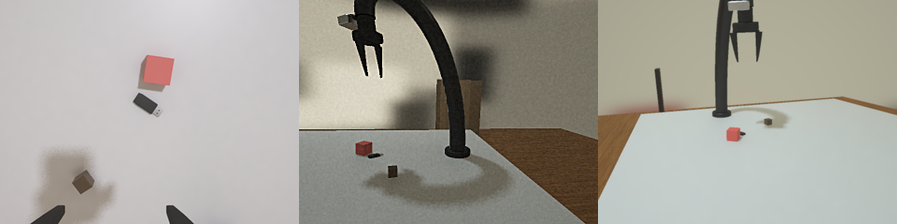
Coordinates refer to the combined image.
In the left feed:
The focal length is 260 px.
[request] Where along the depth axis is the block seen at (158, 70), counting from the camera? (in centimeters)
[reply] 36.0 centimeters
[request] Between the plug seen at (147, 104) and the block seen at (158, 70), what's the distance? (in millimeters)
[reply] 62 millimeters
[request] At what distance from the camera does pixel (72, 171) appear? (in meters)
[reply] 0.423 meters
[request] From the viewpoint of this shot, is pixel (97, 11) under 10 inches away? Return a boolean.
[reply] false
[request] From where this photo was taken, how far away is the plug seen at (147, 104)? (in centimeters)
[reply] 39.9 centimeters
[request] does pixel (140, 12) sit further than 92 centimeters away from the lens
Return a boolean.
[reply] false
